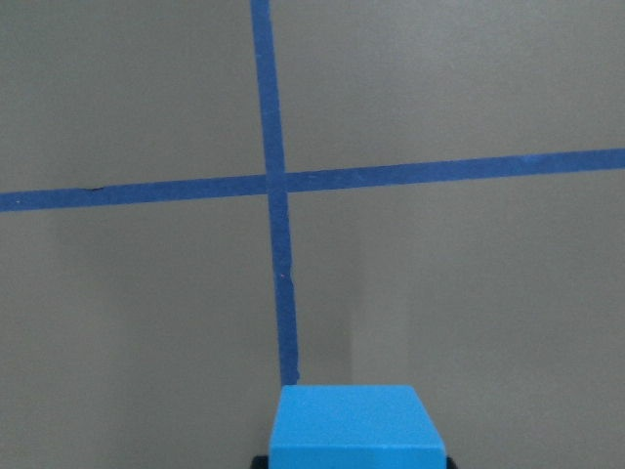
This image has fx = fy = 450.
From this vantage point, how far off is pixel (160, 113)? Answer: 8.9 inches.
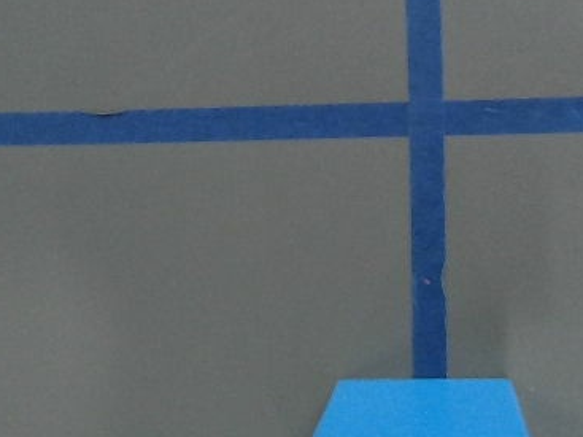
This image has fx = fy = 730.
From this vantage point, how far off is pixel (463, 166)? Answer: 8.1 inches.
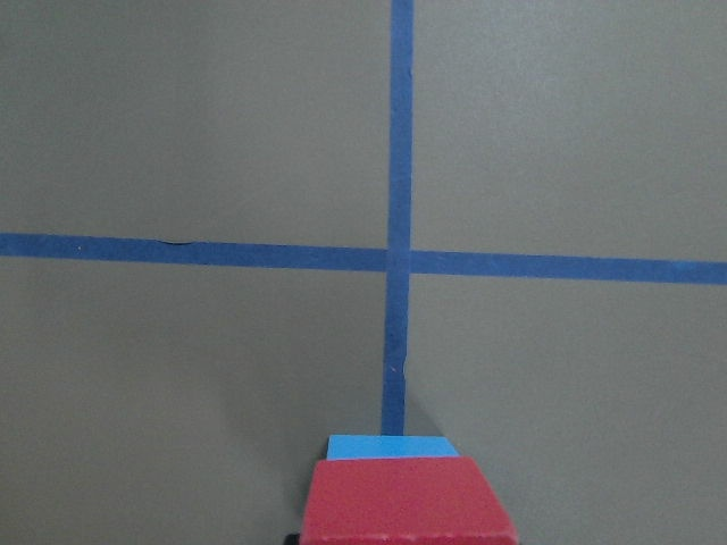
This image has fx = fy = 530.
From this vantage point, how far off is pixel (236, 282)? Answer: 9.0 inches.
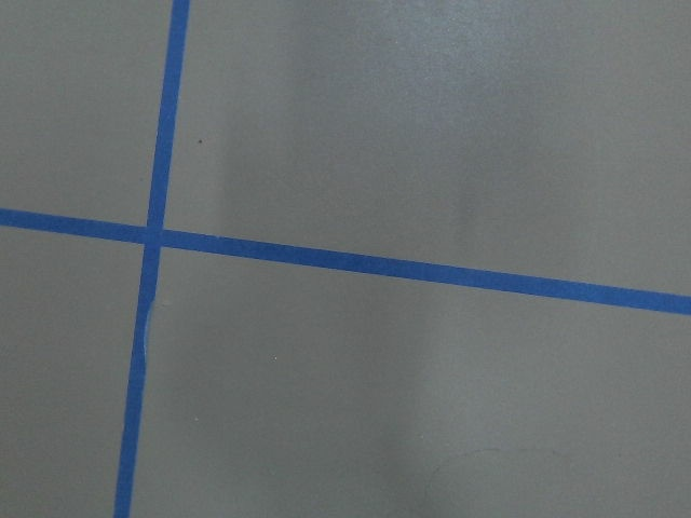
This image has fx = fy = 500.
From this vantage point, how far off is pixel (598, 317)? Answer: 10.9 inches.
